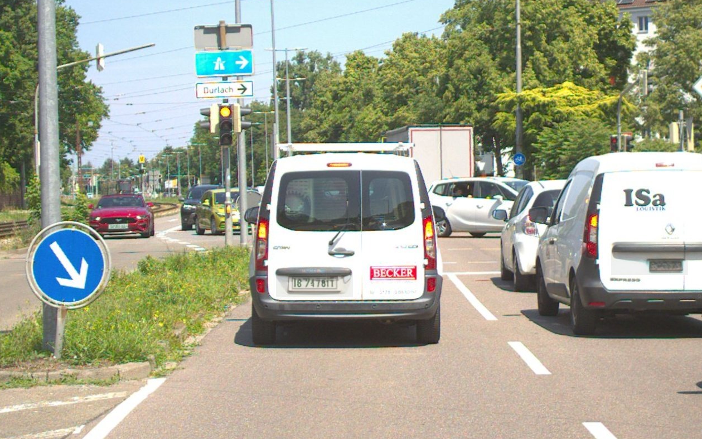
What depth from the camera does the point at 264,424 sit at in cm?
1203

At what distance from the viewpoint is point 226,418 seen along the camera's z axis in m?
12.3

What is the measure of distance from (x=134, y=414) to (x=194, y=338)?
4658 millimetres

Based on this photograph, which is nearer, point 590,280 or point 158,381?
point 158,381

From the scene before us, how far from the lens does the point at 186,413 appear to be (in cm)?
1260

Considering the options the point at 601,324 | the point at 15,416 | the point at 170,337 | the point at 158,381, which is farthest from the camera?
the point at 601,324

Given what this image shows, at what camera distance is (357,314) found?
1710 cm

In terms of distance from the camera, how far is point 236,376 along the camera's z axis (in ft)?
49.2

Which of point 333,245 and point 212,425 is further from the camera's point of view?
point 333,245

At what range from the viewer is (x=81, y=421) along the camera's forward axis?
12.2m

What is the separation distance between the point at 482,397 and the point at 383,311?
3844 mm

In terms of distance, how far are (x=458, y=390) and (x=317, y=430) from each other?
2397mm

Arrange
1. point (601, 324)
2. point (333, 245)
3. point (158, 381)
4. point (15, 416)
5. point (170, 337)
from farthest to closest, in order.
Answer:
point (601, 324)
point (333, 245)
point (170, 337)
point (158, 381)
point (15, 416)

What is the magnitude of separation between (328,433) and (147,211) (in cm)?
4875

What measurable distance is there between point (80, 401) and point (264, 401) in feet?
4.25

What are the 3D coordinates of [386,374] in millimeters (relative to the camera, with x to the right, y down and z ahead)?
(282, 1217, 15175)

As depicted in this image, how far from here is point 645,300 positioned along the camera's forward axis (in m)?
18.0

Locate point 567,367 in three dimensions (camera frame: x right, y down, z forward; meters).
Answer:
(1.77, 1.20, 15.56)

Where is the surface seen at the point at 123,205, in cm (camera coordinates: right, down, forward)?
(-718, -43, 6040)

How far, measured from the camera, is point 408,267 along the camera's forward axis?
1718cm

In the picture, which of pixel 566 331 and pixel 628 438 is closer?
pixel 628 438

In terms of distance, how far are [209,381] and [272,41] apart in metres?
24.8

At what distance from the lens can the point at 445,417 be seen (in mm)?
12330
